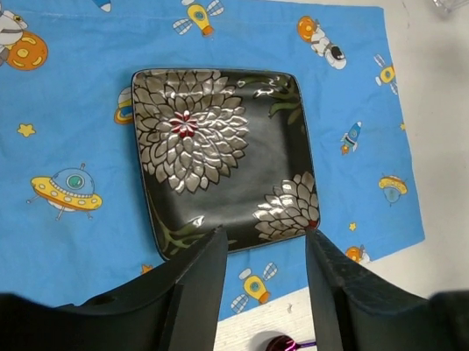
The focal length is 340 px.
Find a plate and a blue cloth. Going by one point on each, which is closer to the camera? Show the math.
Plate: pixel (225, 157), depth ≈ 37.5 cm
Blue cloth: pixel (104, 35), depth ≈ 33.3 cm
Comparison: 33.3 < 37.5
Closer: blue cloth
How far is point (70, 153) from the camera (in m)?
0.313
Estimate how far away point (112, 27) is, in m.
0.337
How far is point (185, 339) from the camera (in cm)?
8.6
